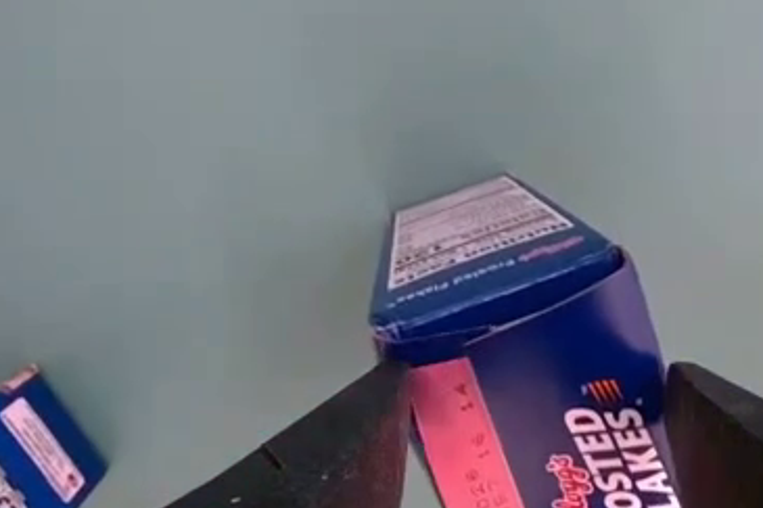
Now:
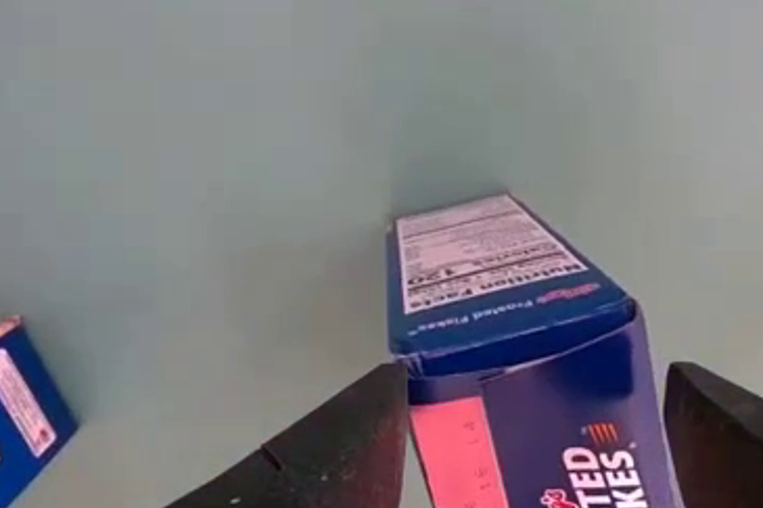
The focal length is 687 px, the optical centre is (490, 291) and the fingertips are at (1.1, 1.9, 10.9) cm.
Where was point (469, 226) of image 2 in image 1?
[463, 207]
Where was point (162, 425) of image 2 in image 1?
[190, 457]
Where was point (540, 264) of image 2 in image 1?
[527, 227]
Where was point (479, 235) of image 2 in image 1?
[472, 212]
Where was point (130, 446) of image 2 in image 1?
[162, 482]
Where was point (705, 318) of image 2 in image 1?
[722, 293]
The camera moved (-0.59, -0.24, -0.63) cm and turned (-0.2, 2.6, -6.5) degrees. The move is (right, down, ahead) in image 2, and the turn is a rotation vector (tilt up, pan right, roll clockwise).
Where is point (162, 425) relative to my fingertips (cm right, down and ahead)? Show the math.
Match in image 1: (190, 457)
Lens distortion: small
Without the rotation = (190, 457) rotated by (0.2, -2.6, 6.5) degrees = (135, 421)
Shift in x = 135 - 162 = -27 px
Pixels from centre = 135 - 490 = -355 px
Depth = (focal length * move right - pixels from centre * move ahead) / shift = (687 * (-0.59) - (-355) * (-0.63)) / (-27) = (-405.33 - 223.65) / (-27) = -628.98 / (-27) = 23.3 cm
Right of the camera = (x - centre x) * depth / focal length = (162 - 490) * 23.3 / 687 = -11.1 cm
Down from the camera = (y - centre y) * depth / focal length = (425 - 291) * 23.3 / 687 = 4.5 cm
Offset = (right, down, depth) - fingertips = (-11.1, 4.5, 23.3) - (1.1, 1.9, 10.9) = (-12.2, 2.6, 12.4) cm
Between the fingers? no
